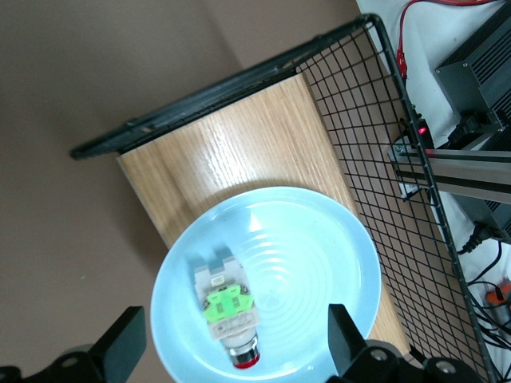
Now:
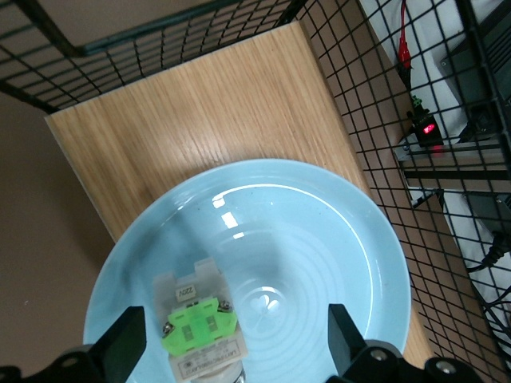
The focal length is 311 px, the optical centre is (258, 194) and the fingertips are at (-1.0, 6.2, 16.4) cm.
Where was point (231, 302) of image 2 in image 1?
[248, 287]
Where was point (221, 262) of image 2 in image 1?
[241, 258]
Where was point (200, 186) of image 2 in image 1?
[226, 206]
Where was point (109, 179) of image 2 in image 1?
[161, 200]
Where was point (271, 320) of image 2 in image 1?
[276, 298]
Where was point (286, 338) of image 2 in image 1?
[287, 311]
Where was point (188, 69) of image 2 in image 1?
[216, 117]
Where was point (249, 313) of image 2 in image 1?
[261, 294]
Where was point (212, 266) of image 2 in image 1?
[236, 262]
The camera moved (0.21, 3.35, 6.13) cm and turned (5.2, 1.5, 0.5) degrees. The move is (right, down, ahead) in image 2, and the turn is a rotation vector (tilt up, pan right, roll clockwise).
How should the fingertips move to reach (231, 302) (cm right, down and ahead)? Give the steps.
Match in image 1: (248, 287)
Lens distortion: small
Corrected for the turn = (248, 287) rotated by (-5.2, -1.5, -0.5) degrees = (240, 319)
Disparity in y = 319 - 302 = 17 px
Pixels from centre = 319 - 194 = 125 px
Depth = (focal length * move down - pixels from centre * move ahead) / disparity = (311 * 3.35 - 125 * 6.13) / 17 = (1041.85 - 766.25) / 17 = 275.6 / 17 = 16.2 cm
Right of the camera = (x - centre x) * depth / focal length = (231 - 258) * 16.2 / 311 = -1.4 cm
Down from the camera = (y - centre y) * depth / focal length = (302 - 194) * 16.2 / 311 = 5.6 cm
From the fingertips = (right, down, depth) - fingertips = (-1.4, 5.6, 16.2) - (-1.0, 6.2, 16.4) = (-0.4, -0.6, -0.2) cm
Between the fingers? yes
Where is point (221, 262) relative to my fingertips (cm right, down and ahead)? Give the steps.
Match in image 1: (241, 258)
Lens distortion: small
Corrected for the turn = (241, 258) rotated by (-5.2, -1.5, -0.5) degrees = (233, 288)
Disparity in y = 288 - 262 = 26 px
Pixels from centre = 288 - 194 = 94 px
Depth = (focal length * move down - pixels from centre * move ahead) / disparity = (311 * 3.35 - 94 * 6.13) / 26 = (1041.85 - 576.22) / 26 = 465.63 / 26 = 17.9 cm
Right of the camera = (x - centre x) * depth / focal length = (221 - 258) * 17.9 / 311 = -2.1 cm
Down from the camera = (y - centre y) * depth / focal length = (262 - 194) * 17.9 / 311 = 3.9 cm
From the fingertips = (right, down, depth) - fingertips = (-2.1, 3.9, 17.9) - (-1.0, 6.2, 16.4) = (-1.1, -2.3, 1.5) cm
Between the fingers? no
